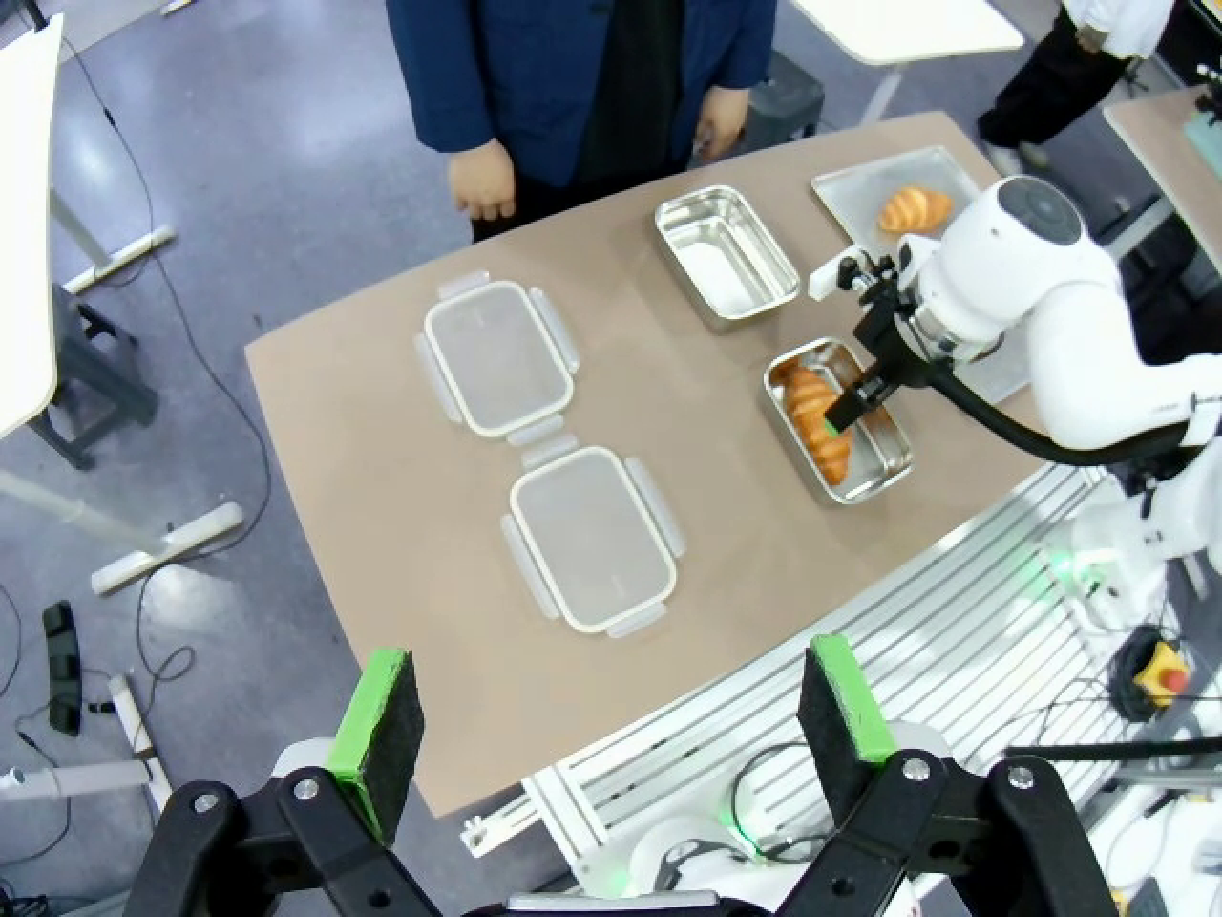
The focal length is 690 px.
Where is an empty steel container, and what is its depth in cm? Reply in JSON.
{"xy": [728, 249], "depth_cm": 87.5}
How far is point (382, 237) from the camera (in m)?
1.862
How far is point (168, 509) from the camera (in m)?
1.573
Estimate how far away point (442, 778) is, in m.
0.648
